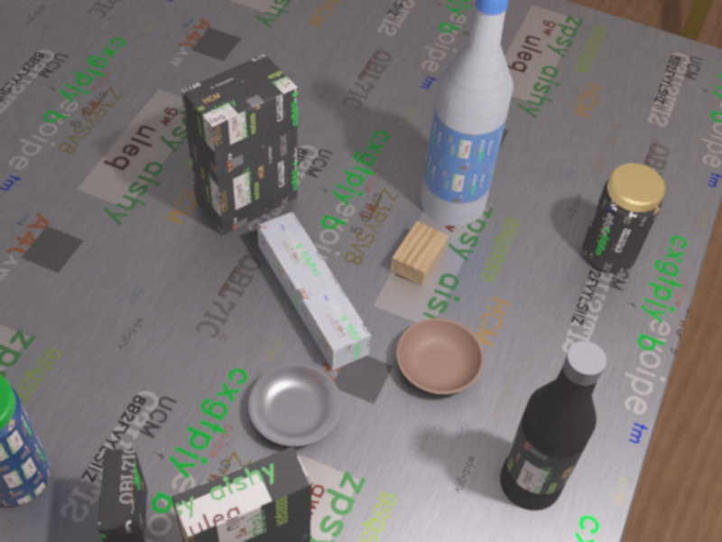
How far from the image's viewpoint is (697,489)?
1.789 metres

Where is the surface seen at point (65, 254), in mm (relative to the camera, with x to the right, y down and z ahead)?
(-323, -18, 1084)

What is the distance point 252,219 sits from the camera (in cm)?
112.3

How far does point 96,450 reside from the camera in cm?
95.2

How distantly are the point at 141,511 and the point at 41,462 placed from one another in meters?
0.103

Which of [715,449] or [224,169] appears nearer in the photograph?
[224,169]

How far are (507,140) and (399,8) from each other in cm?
27.0

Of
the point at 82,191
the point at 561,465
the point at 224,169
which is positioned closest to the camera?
the point at 561,465

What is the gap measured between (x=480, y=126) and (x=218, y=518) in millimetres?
480

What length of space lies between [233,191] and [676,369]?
3.881ft

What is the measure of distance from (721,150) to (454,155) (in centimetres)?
39.2

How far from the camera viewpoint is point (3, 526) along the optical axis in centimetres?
90.4

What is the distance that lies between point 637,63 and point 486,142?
0.393 m

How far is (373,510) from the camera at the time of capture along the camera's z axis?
3.051ft

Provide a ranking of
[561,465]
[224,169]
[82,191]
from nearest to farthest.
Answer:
[561,465] → [224,169] → [82,191]

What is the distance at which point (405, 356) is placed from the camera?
40.04 inches

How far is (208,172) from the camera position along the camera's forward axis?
41.27 inches

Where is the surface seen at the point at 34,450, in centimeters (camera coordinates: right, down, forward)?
(-28.8, 15.8, 87.7)

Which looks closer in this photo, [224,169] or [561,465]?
[561,465]

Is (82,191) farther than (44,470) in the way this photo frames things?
Yes

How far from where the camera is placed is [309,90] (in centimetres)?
125.1

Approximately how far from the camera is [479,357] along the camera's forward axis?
1012mm

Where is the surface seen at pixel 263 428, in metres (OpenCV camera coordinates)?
(-0.095, 0.152, 0.959)
